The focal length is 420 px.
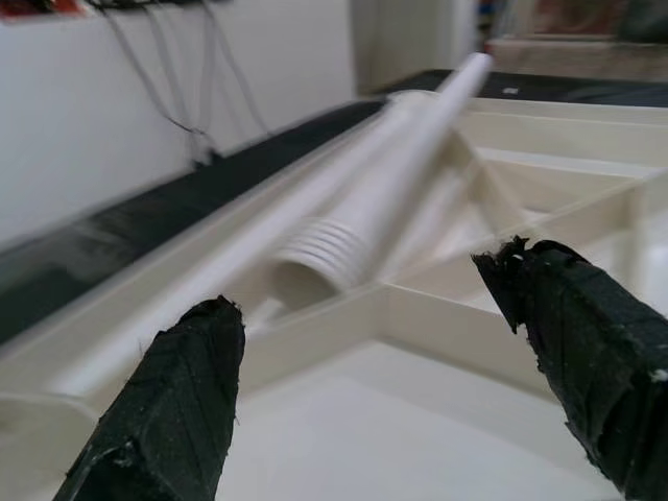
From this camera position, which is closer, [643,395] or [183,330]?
[643,395]

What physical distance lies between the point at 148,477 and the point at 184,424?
0.011 m

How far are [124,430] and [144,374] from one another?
1.4 cm

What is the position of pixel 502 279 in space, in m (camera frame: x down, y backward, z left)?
(0.008, -0.098, -0.039)

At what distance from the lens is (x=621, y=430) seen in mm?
64

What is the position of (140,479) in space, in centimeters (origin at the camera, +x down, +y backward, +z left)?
(3.3, -6.0, 2.7)

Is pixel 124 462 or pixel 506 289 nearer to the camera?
pixel 124 462

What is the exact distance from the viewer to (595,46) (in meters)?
0.877

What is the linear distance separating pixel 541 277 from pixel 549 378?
0.069ft

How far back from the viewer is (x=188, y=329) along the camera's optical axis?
8.3 cm

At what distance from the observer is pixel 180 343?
0.076m

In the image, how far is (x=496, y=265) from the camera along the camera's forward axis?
100mm

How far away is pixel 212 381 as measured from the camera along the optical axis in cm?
8.1

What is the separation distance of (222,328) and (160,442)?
2.9 centimetres

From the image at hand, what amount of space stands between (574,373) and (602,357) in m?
0.010

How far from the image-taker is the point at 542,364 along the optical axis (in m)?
0.090

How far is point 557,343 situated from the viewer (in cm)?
8.1

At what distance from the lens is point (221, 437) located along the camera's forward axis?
8.4 centimetres

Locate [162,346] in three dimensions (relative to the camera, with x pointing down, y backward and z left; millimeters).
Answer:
(19, -79, 32)

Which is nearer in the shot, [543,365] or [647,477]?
[647,477]
